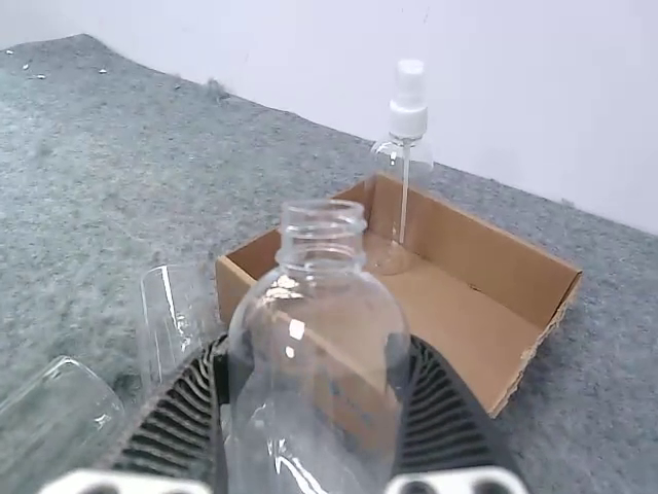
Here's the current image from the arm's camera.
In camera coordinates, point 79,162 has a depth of 19 inches.
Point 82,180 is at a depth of 18 inches.
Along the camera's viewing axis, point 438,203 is 14 inches out.
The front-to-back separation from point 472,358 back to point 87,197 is 4 inches.
